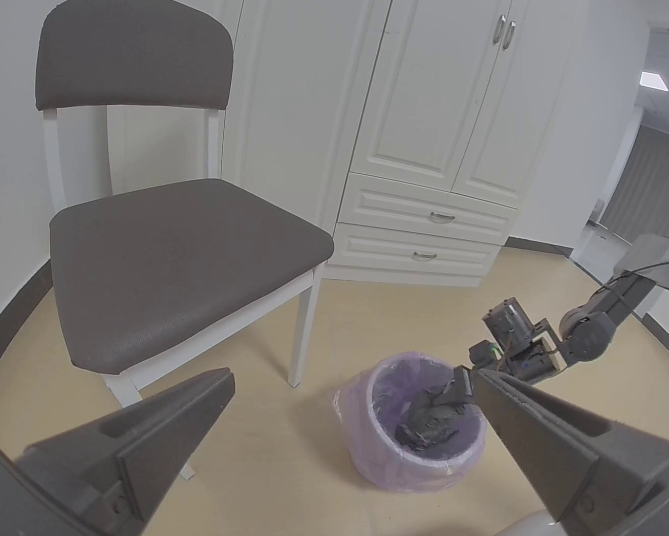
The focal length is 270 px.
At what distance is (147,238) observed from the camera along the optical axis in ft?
1.07

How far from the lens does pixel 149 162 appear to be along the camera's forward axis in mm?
697

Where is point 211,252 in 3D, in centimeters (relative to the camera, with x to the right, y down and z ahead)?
(-16.2, -1.8, 33.4)

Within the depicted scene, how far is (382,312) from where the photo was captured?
976 millimetres

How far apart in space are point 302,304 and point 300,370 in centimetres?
22.6

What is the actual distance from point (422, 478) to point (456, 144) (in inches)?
36.73

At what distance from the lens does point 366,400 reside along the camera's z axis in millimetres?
421

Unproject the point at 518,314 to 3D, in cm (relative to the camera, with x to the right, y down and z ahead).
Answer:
(25.5, 7.0, 32.1)

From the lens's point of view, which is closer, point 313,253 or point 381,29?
point 313,253

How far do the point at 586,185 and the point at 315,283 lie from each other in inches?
96.65

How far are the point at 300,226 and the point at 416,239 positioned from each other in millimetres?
682

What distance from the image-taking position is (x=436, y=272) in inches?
44.55

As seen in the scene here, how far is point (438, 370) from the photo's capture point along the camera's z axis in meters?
0.52

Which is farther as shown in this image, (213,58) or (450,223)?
(450,223)

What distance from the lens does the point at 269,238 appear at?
1.297ft

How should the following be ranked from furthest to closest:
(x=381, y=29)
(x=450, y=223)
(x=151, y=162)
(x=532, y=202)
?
(x=532, y=202) > (x=450, y=223) > (x=151, y=162) > (x=381, y=29)

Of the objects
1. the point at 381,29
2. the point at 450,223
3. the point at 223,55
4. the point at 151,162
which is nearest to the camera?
the point at 223,55

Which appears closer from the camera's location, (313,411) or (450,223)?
(313,411)

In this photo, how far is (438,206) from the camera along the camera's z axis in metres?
0.93

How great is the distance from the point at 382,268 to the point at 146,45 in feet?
3.32

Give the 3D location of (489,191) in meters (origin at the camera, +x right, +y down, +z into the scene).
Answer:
(0.615, -0.295, 0.926)

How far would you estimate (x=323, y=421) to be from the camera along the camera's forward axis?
1.972 feet

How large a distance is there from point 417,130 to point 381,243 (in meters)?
0.43
